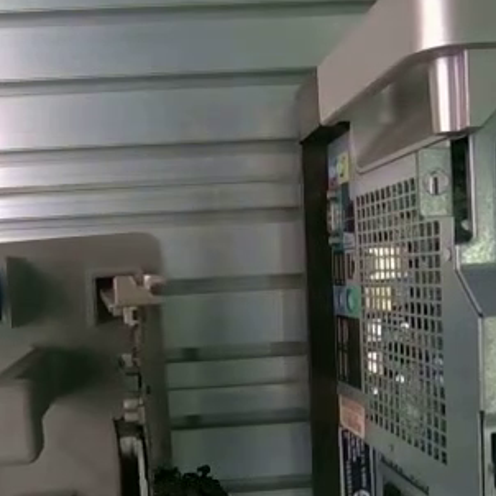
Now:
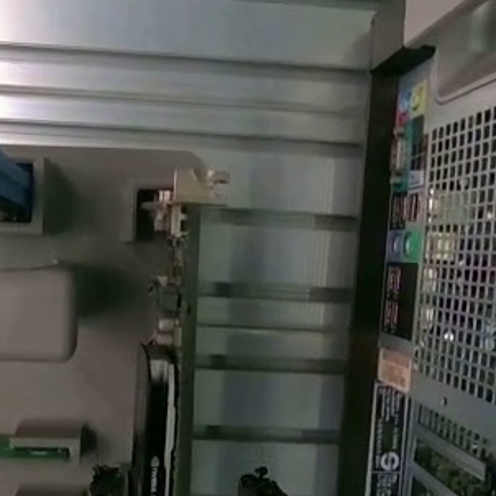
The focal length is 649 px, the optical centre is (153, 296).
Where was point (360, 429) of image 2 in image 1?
[329, 472]
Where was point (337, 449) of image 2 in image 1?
[311, 491]
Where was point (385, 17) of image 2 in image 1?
[307, 92]
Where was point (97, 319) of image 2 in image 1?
[74, 397]
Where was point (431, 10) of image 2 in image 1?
[340, 94]
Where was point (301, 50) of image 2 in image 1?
[235, 127]
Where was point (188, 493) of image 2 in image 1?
out of view
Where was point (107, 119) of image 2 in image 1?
[64, 210]
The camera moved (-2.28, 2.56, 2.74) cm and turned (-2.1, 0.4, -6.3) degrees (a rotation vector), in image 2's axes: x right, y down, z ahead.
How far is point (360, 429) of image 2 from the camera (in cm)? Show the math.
Same point in image 1: (329, 472)
Lens distortion: small
With the camera's turn undone = (329, 472) rotated by (2.1, -0.4, 6.3) degrees = (304, 464)
Disparity in x = 304 - 360 = -56 px
Pixels from centre = 304 - 153 = 151 px
Depth = (focal length * move right - pixels from centre * move ahead) / disparity = (649 * (-2.28) - 151 * 2.74) / (-56) = (-1479.72 - 413.74) / (-56) = -1893.46 / (-56) = 33.8 cm
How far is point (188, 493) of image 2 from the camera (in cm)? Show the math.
Same point in image 1: out of view, so can't triangulate
Depth by eye: about 35.9 cm
